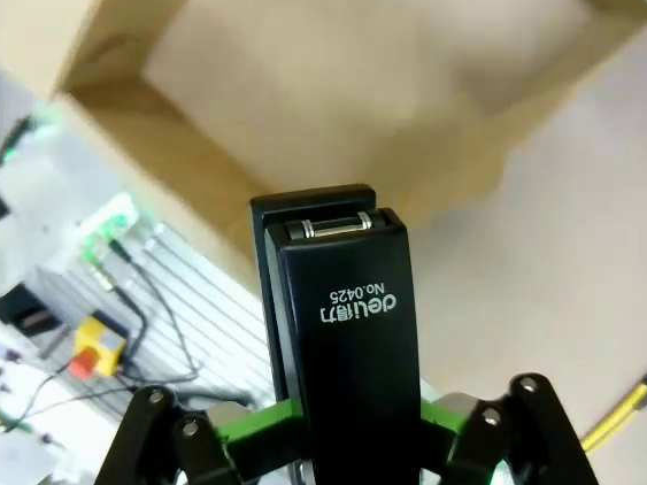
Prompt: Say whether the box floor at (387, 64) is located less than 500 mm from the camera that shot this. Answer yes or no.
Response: Yes

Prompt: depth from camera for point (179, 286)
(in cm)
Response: 53.2 cm

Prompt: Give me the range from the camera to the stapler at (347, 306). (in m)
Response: 0.107 m

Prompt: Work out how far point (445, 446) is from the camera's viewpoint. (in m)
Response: 0.111 m

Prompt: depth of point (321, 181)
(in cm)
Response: 26.1 cm

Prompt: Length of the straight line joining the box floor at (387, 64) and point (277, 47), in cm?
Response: 6.5 cm

